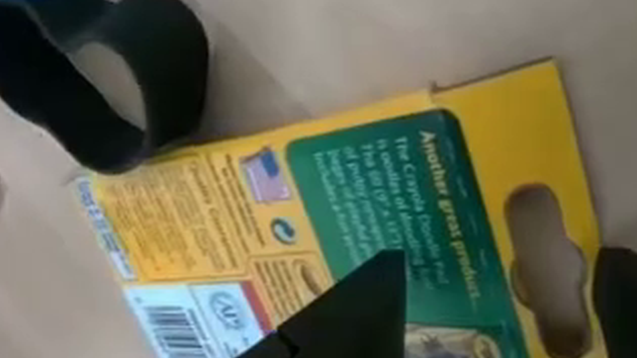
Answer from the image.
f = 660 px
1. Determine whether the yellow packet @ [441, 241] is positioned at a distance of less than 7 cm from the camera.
Nope
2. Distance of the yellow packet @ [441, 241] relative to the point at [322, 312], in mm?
35 mm
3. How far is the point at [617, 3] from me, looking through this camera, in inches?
3.2 in
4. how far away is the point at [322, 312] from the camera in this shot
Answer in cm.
8.1 cm
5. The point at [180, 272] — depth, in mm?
149 mm
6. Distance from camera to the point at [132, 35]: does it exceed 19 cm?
Nope
